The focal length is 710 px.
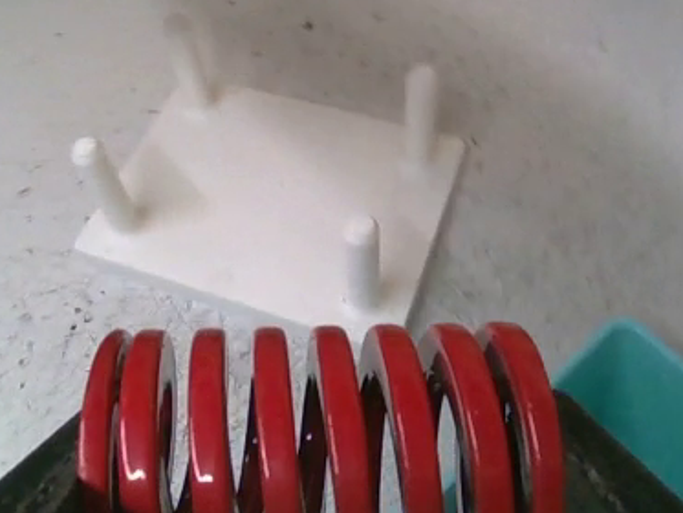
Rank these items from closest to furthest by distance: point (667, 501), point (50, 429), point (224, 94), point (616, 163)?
point (667, 501), point (50, 429), point (616, 163), point (224, 94)

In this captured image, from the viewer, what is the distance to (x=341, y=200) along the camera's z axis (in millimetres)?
346

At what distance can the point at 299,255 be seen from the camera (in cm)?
32.0

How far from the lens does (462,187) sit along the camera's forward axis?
354 millimetres

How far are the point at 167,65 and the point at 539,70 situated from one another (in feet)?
0.70

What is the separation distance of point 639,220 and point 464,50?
0.450 ft

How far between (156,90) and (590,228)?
243 millimetres

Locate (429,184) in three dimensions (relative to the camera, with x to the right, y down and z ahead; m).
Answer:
(0.043, -0.036, 0.350)

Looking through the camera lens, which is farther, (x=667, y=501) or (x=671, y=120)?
(x=671, y=120)

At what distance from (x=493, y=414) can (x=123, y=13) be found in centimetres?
42.2

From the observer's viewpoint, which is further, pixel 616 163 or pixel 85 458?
pixel 616 163

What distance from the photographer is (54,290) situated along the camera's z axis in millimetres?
335

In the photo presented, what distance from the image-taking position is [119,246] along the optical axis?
0.33 meters

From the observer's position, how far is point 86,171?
297mm

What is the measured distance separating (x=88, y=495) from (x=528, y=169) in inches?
12.40

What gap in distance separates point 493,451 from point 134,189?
293 mm

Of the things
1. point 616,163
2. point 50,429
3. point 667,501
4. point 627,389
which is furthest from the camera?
point 616,163

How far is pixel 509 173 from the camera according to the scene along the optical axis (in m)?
0.36

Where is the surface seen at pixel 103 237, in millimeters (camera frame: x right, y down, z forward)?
(-112, -9, 328)

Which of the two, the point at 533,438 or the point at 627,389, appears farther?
the point at 627,389

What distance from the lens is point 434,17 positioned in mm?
417

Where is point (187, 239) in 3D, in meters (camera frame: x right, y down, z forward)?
(-0.071, -0.008, 0.324)

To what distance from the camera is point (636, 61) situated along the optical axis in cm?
39.3
